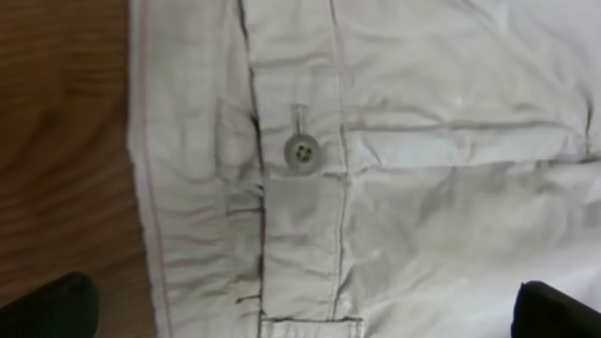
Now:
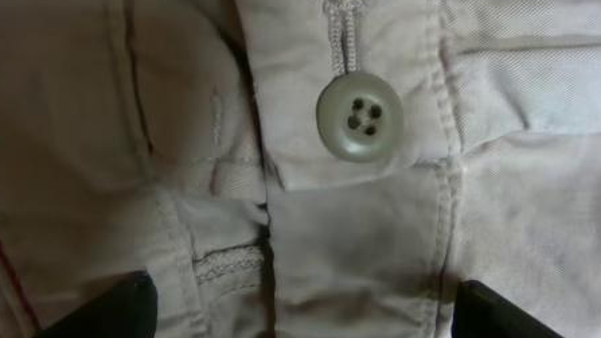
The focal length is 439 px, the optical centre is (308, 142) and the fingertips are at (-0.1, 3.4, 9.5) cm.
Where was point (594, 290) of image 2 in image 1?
[413, 242]
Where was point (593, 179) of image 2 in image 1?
[424, 191]
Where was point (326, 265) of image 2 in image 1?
[287, 218]
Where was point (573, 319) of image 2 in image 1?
[401, 255]
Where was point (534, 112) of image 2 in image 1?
[381, 156]
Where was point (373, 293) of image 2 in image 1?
[309, 236]
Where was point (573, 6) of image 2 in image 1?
[400, 112]
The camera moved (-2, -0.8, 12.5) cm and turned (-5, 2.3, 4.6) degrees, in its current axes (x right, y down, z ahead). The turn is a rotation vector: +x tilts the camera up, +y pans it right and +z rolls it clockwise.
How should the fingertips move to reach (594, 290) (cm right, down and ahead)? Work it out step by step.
Match in image 1: (413, 242)
Lens distortion: small
With the camera's turn undone = (413, 242) rotated by (5, -2.3, -4.6) degrees = (399, 194)
Disparity in x = 399 - 594 = -195 px
Pixels from centre = 399 - 308 = 91 px
Depth = (focal length · move right - pixels from centre · move ahead) / disparity = (439 · (-2) - 91 · 12.5) / (-195) = (-878 - 1137.5) / (-195) = -2015.5 / (-195) = 10.3 cm
Right of the camera = (x - centre x) · depth / focal length = (594 - 308) · 10.3 / 439 = 6.7 cm
Down from the camera = (y - centre y) · depth / focal length = (290 - 142) · 10.3 / 439 = 3.5 cm
Offset = (right, down, depth) - fingertips = (6.7, 3.5, 10.3) - (-0.1, 3.4, 9.5) = (6.8, 0.1, 0.8) cm
Between the fingers? no
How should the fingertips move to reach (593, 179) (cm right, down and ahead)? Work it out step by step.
Match in image 1: (424, 191)
Lens distortion: small
With the camera's turn undone = (424, 191) rotated by (5, -2.3, -4.6) degrees = (407, 144)
Disparity in x = 407 - 593 = -186 px
Pixels from centre = 407 - 308 = 99 px
Depth = (focal length · move right - pixels from centre · move ahead) / disparity = (439 · (-2) - 99 · 12.5) / (-186) = (-878 - 1237.5) / (-186) = -2115.5 / (-186) = 11.4 cm
Right of the camera = (x - centre x) · depth / focal length = (593 - 308) · 11.4 / 439 = 7.4 cm
Down from the camera = (y - centre y) · depth / focal length = (179 - 142) · 11.4 / 439 = 1.0 cm
Offset = (right, down, depth) - fingertips = (7.4, 1.0, 11.4) - (-0.1, 3.4, 9.5) = (7.5, -2.4, 1.9) cm
Between the fingers? no
